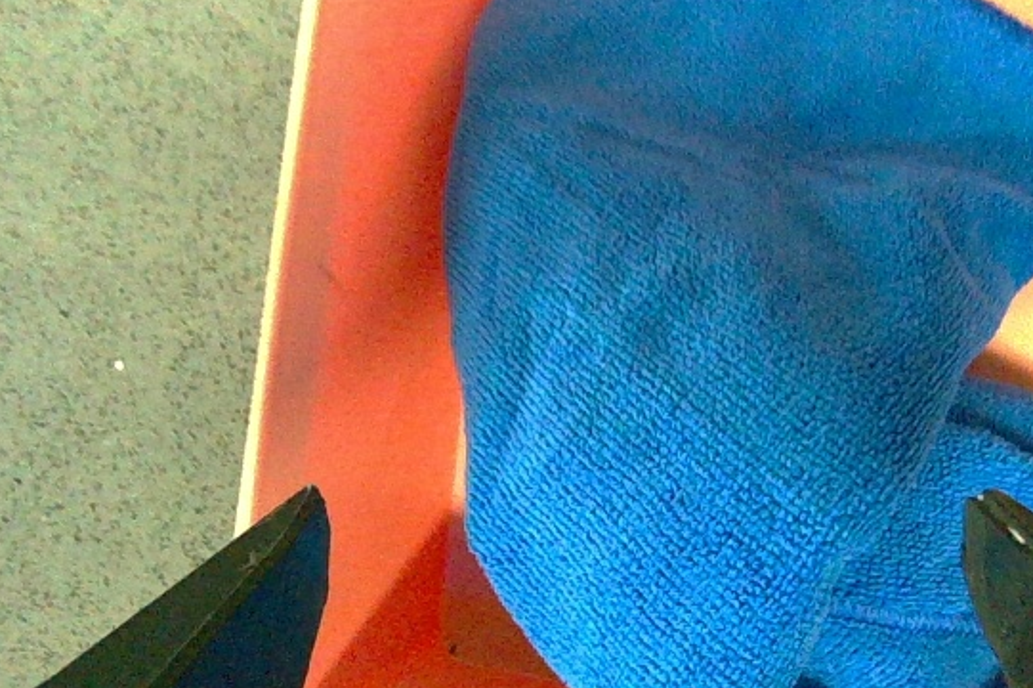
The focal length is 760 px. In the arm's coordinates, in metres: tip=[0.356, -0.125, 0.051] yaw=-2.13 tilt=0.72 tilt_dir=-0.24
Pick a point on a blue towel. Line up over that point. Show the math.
Blue towel: pixel (762, 333)
Going straight down, the gripper lands at: (679, 493)
Error right in the picture: about 0.017 m
Error up in the picture: about 0.032 m
Picture right, in the arm's axes = (cos(yaw), sin(yaw)) = (cos(-2.13), sin(-2.13)) = (-0.531, -0.848)
Picture up, in the arm's axes = (-sin(yaw), cos(yaw)) = (0.848, -0.531)
Move = error right * picture right + error up * picture up = 0.017 * (-0.531, -0.848) + 0.032 * (0.848, -0.531) = (0.018, -0.031) m
New position = tip + move = (0.356, -0.125) + (0.018, -0.031) = (0.374, -0.156) m
Distance to move = sqrt(0.018^2 + (-0.031)^2) = 0.036 m
Already lined up (within 0.02 m)? 0.036 >= 0.02, so no
